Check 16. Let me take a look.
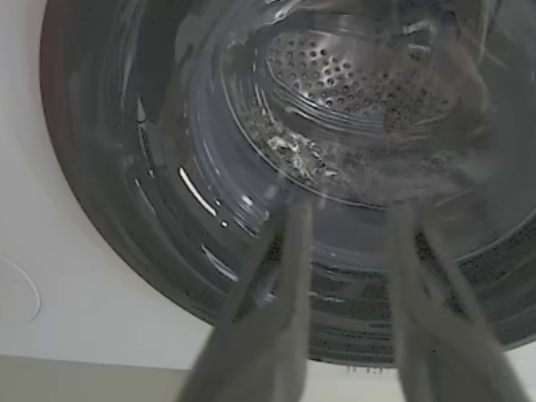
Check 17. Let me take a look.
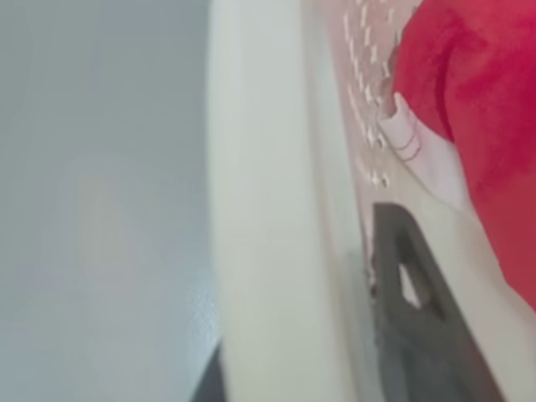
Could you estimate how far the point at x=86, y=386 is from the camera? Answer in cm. 42.6 cm
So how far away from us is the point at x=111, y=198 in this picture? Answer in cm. 41.8 cm
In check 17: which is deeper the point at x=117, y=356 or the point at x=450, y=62 The point at x=117, y=356
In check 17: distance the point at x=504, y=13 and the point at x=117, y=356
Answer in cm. 33.3 cm
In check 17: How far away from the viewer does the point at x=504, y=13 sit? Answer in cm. 16.4 cm
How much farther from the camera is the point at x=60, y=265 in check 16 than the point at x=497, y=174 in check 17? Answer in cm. 48.8 cm
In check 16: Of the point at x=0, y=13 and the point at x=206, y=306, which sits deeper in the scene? The point at x=206, y=306
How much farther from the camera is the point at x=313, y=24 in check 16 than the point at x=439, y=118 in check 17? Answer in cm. 31.1 cm
